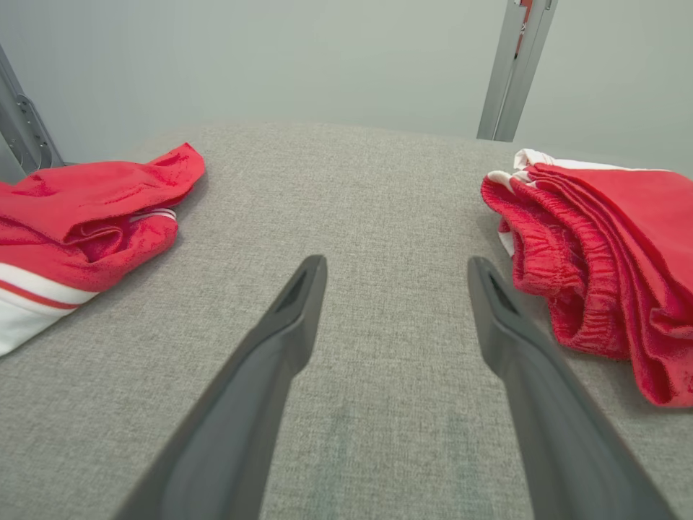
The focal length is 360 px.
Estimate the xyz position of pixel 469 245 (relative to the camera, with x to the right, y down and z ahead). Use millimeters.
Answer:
(81, -10, 222)

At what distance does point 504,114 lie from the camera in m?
0.61

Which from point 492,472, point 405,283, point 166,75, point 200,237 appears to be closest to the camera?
point 492,472

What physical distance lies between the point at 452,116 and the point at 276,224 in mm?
530

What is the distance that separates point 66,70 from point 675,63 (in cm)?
114.1

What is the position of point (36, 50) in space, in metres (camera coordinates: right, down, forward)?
(-0.622, -0.420, 0.725)

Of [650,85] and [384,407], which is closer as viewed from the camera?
[384,407]

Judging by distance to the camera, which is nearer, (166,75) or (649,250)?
(649,250)

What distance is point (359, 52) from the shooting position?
60.2cm

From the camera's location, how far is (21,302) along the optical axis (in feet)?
0.58

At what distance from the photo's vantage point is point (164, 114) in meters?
0.77

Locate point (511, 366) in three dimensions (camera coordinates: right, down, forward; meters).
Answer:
(0.036, 0.023, 0.074)

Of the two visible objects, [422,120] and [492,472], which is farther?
[422,120]

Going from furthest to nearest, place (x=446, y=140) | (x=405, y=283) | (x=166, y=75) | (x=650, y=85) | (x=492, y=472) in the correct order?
(x=166, y=75), (x=650, y=85), (x=446, y=140), (x=405, y=283), (x=492, y=472)

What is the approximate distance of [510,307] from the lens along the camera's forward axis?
8.2cm

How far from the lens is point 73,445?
0.15 meters

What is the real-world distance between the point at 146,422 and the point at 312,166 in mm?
216

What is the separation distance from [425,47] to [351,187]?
0.45 m

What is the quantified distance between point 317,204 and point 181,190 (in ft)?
0.30

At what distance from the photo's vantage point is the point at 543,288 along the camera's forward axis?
15.8 centimetres

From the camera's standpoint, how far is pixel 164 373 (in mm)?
171

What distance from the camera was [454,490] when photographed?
0.13 m

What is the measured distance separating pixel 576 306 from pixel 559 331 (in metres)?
0.01
